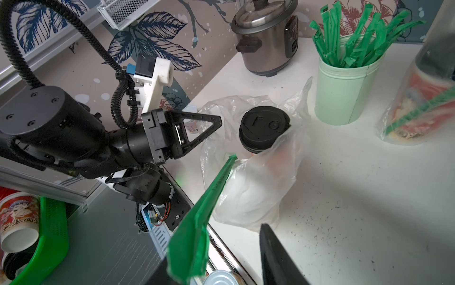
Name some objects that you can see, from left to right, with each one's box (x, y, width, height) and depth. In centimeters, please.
green plastic basket: [11, 197, 58, 88], 45.7 cm
silver rice cooker: [231, 0, 67, 77], 46.3 cm
black cup lid: [239, 106, 51, 47], 26.1 cm
light green container: [315, 35, 68, 90], 33.5 cm

